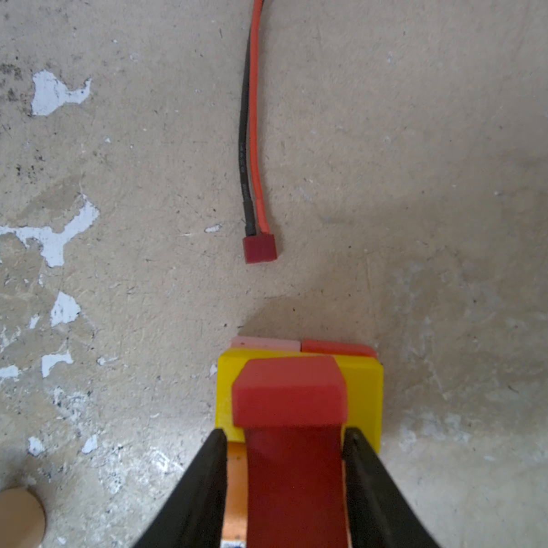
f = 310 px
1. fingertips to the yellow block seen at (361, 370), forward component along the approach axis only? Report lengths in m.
0.021
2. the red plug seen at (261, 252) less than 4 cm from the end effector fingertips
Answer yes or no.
no
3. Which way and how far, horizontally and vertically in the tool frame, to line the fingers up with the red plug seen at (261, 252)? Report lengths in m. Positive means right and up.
(-0.008, 0.035)
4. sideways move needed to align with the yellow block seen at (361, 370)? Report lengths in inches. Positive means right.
1.1
